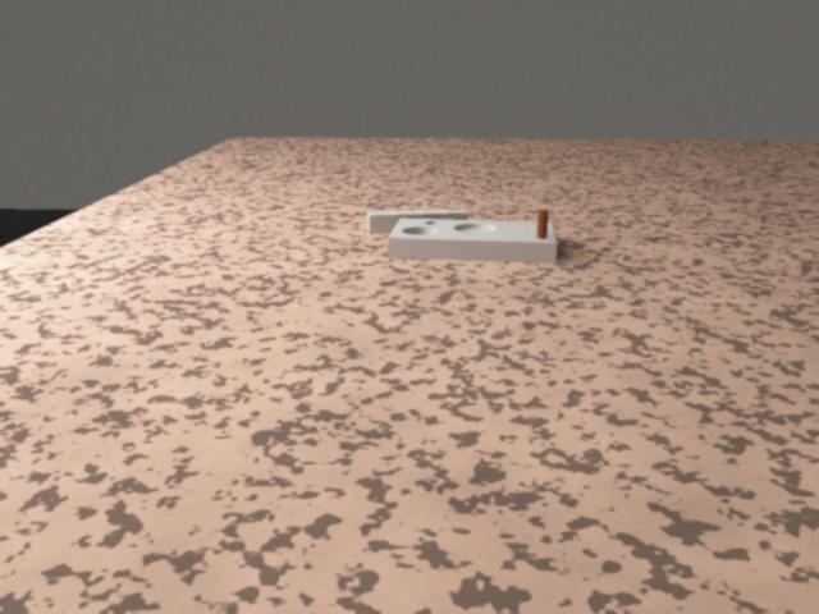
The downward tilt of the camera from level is 18°.
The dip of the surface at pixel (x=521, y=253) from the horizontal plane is 90°.
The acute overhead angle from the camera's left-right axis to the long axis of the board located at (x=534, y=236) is 7°.
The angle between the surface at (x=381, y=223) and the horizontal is 90°.
